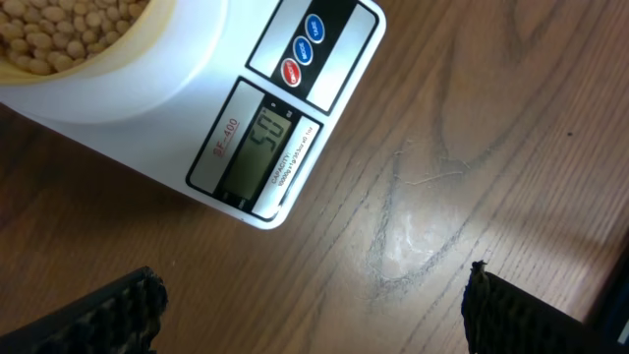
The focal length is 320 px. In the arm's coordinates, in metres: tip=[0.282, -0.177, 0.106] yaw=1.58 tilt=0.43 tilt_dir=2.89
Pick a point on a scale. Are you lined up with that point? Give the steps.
Scale: at (228, 143)
Where the gripper would land: (294, 221)
Offset right in the image ~ -0.039 m
Offset up in the image ~ 0.049 m
Image right, in the arm's axes = (cos(yaw), sin(yaw)) = (cos(1.58), sin(1.58)) = (-0.009, 1.000)
Image up, in the arm's axes = (-sin(yaw), cos(yaw)) = (-1.000, -0.009)
Move = offset right * image right + offset up * image up = -0.039 * (-0.009, 1.000) + 0.049 * (-1.000, -0.009) = (-0.049, -0.039) m
New position = tip + move = (0.282, -0.177) + (-0.049, -0.039) = (0.233, -0.216) m
Distance to move = sqrt((-0.049)**2 + (-0.039)**2) = 0.063 m
Lined up (within 0.02 m)? 0.063 >= 0.02, so no
